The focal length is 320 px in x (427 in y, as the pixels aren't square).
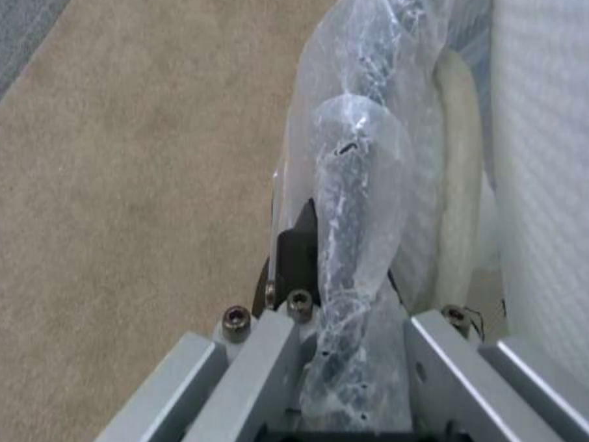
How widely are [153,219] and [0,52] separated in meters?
0.416

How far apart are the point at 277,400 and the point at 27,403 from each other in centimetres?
45.1

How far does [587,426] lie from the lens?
0.198 feet

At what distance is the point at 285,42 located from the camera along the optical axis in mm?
661

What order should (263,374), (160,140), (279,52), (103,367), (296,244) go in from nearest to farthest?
(263,374) → (296,244) → (103,367) → (160,140) → (279,52)

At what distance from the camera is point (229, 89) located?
0.595 meters

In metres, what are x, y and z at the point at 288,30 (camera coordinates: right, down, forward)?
(-0.011, -0.308, 0.675)

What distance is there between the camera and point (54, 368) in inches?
15.23

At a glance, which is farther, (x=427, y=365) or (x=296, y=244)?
(x=296, y=244)

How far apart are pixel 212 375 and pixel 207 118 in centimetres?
52.9

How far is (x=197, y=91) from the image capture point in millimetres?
585

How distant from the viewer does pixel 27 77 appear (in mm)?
560

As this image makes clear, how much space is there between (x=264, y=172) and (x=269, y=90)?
14.6 cm

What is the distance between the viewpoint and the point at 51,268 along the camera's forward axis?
43.3 centimetres

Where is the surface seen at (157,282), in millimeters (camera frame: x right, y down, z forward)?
(-195, 65, 442)

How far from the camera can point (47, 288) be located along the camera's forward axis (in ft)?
1.386

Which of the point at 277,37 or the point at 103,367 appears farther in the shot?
the point at 277,37

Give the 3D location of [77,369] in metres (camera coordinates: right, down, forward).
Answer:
(-0.275, 0.141, 0.389)

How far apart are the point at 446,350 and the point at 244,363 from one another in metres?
0.050

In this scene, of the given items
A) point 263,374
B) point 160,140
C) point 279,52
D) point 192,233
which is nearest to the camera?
point 263,374

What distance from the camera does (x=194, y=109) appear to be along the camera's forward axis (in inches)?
22.39

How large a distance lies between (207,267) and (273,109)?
259 millimetres
